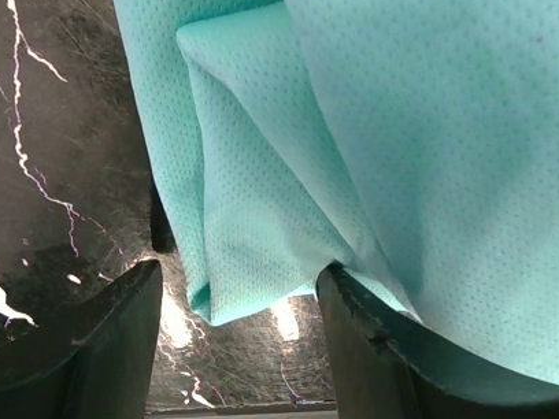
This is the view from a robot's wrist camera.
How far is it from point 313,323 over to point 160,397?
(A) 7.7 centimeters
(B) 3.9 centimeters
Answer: A
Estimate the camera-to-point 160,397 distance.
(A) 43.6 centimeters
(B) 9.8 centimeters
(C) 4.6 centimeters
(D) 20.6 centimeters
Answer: D
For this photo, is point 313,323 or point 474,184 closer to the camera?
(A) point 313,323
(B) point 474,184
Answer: B
